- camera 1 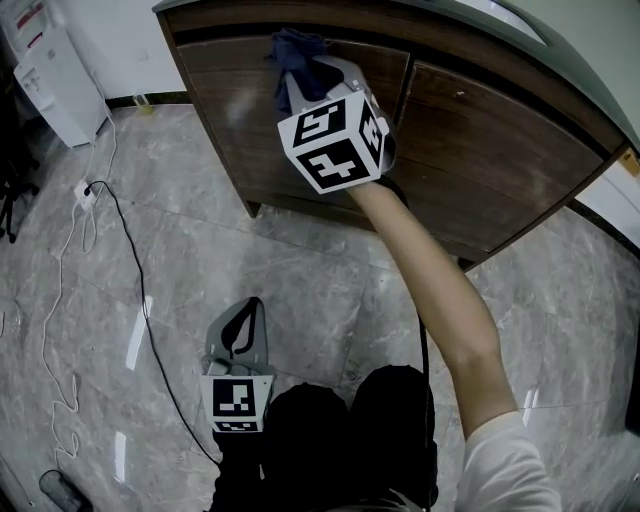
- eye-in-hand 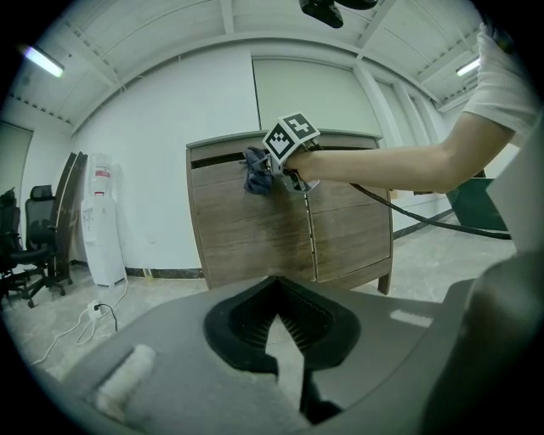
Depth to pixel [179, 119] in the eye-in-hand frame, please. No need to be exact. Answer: 84 centimetres
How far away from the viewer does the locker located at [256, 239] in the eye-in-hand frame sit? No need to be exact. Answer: 40 centimetres
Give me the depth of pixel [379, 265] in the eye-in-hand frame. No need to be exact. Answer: 43 centimetres
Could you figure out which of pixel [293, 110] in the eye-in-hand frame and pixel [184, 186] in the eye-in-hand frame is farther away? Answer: Pixel [293, 110] in the eye-in-hand frame
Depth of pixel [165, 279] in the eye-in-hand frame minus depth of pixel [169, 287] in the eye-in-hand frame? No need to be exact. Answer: 12 centimetres
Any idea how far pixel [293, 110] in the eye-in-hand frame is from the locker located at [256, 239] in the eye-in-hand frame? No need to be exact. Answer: 136 centimetres
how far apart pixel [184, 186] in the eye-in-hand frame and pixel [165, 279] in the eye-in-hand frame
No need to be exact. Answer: 85 centimetres
